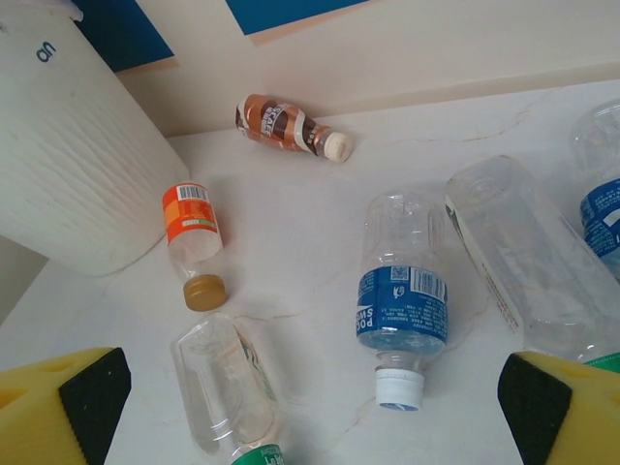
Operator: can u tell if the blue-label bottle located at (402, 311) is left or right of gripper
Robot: right
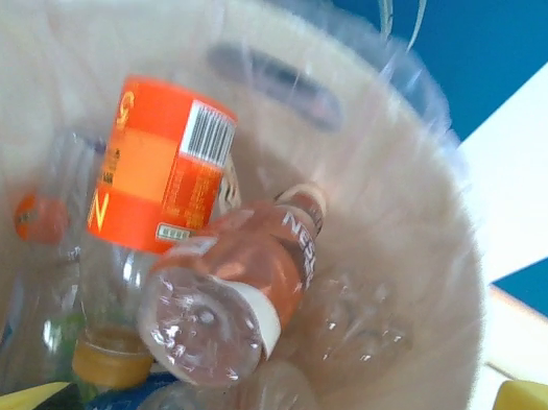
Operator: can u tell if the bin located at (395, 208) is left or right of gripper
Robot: right
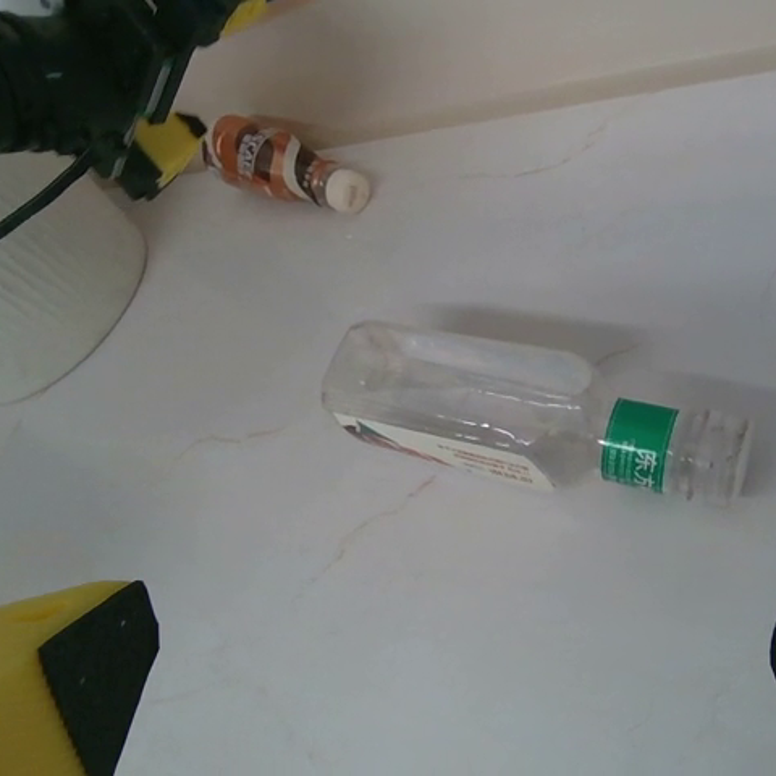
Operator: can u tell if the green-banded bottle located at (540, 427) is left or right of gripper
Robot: right
